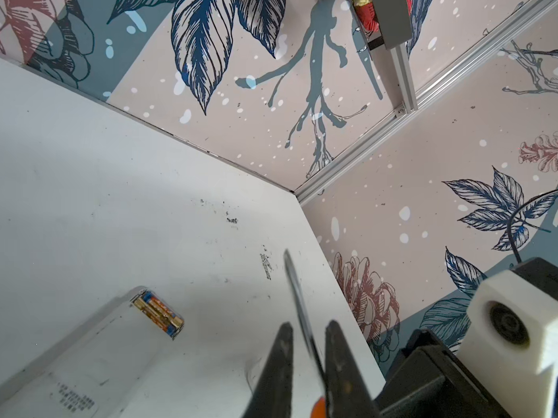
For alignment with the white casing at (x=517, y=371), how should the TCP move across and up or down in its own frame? Right: 4.2in and down: 2.2in
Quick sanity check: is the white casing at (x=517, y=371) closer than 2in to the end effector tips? Nope
